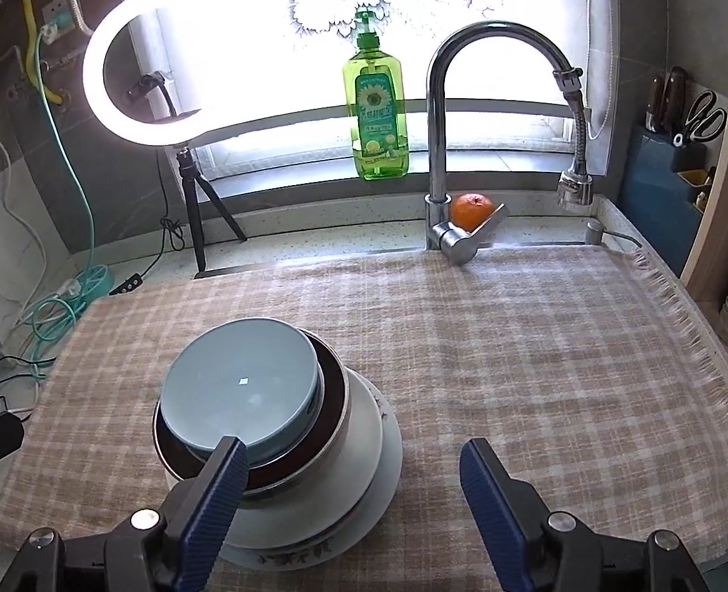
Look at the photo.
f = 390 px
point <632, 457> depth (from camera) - 0.271 metres
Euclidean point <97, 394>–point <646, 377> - 0.656 metres
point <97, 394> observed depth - 0.393 metres
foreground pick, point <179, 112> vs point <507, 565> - point <507, 565>
